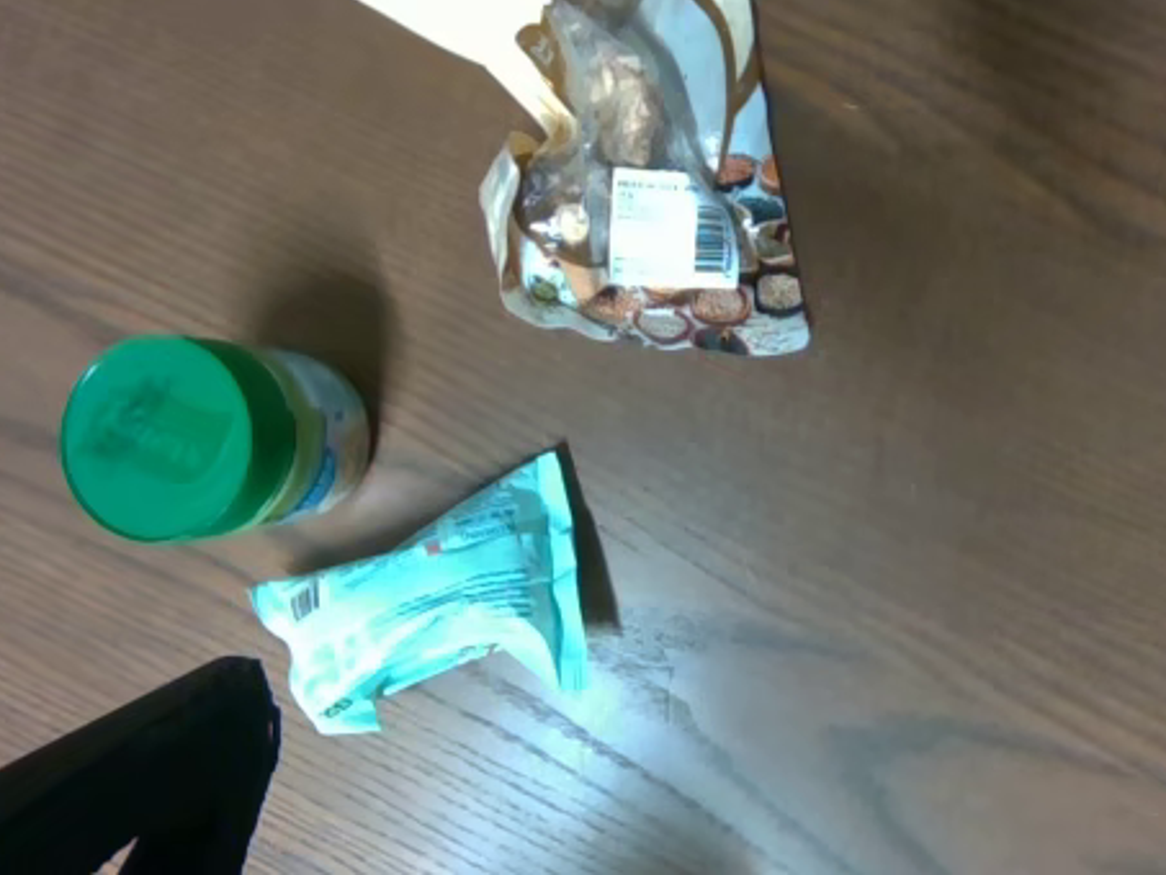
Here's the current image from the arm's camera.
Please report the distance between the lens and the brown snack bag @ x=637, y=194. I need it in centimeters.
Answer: 29.2 cm or so.
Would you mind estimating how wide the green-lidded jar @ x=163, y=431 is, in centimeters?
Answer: About 6.1 cm.
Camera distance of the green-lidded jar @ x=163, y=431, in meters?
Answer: Roughly 0.256 m.
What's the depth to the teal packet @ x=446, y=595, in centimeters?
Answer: I'd estimate 28.6 cm.
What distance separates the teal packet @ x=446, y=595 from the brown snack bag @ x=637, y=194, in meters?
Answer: The distance is about 0.154 m.
